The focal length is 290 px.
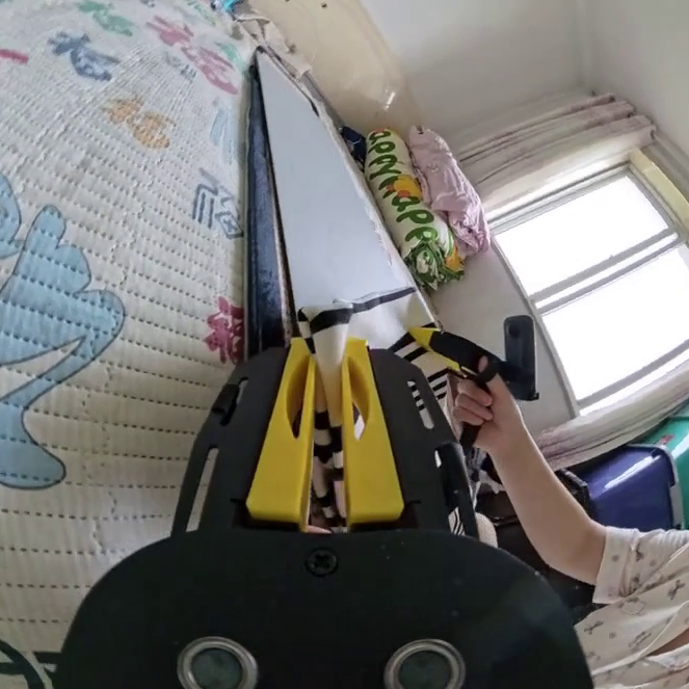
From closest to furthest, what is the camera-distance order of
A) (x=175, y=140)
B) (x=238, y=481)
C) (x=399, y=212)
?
(x=238, y=481) < (x=175, y=140) < (x=399, y=212)

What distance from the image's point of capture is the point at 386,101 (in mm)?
1957

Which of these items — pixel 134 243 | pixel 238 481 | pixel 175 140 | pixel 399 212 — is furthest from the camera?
pixel 399 212

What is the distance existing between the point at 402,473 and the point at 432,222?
5.962 feet

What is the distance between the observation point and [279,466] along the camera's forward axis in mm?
72

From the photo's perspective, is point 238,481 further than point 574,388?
No

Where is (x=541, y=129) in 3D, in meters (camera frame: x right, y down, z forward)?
(1.873, -1.957, 1.885)

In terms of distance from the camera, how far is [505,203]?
2.078 m

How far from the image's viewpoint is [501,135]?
207.5cm

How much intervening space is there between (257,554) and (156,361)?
0.510 ft

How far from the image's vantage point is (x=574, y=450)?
1272 mm

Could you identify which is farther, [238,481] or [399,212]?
[399,212]

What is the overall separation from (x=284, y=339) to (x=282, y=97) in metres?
0.884

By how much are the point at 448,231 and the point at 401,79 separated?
4.885 ft

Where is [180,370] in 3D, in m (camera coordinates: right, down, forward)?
(-0.109, 0.018, 0.175)

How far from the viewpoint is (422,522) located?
0.060m

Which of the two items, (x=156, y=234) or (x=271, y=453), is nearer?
(x=271, y=453)

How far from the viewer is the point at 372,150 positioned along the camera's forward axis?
1.904 m

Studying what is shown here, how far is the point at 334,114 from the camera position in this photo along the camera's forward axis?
186.1 cm

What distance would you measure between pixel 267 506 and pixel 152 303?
0.168 metres

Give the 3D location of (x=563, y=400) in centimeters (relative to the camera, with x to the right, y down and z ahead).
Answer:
(144.6, 37.8, 159.9)

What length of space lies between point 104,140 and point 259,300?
8.06 inches

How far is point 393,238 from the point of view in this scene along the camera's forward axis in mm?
1726
